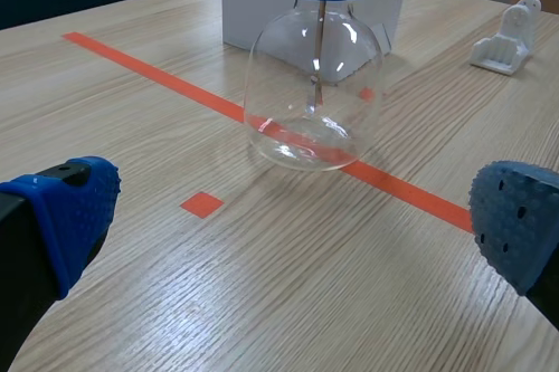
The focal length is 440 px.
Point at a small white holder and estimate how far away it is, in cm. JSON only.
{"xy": [503, 40], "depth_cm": 45.5}
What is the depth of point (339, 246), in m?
0.25
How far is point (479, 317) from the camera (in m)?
0.21
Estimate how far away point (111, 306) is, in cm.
21.2
